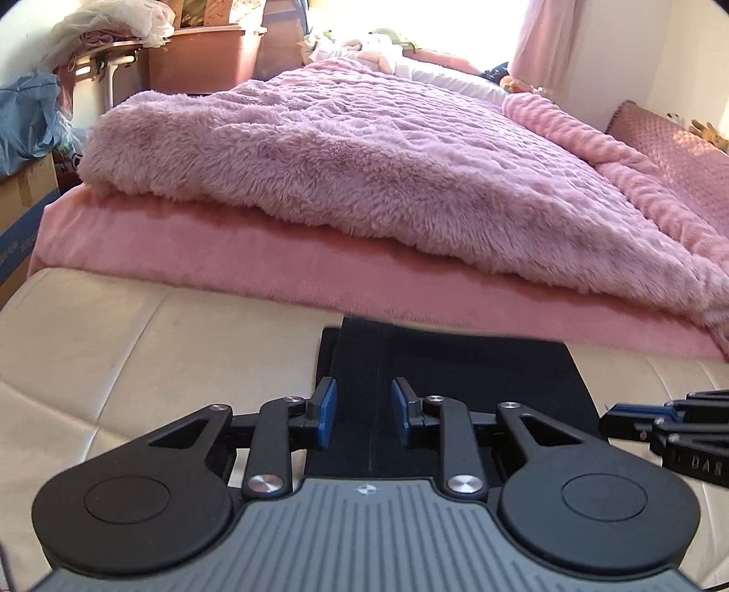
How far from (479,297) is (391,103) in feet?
2.653

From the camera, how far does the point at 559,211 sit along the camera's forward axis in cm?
36.4

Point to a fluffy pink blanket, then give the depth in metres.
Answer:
(365, 160), 0.339 metres

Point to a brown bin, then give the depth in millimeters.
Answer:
[205,50], 1191 millimeters

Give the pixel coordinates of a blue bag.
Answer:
[28, 123]

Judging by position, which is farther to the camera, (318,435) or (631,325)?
(631,325)

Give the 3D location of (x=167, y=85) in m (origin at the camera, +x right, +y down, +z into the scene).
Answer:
(-1.046, -1.147, 1.301)

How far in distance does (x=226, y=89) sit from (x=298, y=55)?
531mm

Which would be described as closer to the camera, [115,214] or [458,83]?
[115,214]

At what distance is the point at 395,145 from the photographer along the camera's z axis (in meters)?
0.380

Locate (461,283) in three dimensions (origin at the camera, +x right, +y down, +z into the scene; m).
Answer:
(0.108, -0.021, 0.372)

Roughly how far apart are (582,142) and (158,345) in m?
1.641

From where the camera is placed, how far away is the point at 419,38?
185.1cm

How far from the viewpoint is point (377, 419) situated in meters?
0.201

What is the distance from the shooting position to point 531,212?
1.186 ft

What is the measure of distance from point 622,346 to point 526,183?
260 mm

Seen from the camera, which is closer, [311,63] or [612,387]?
[612,387]

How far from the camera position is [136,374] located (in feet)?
0.754

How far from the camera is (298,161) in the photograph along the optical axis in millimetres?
330

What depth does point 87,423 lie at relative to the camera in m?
0.184
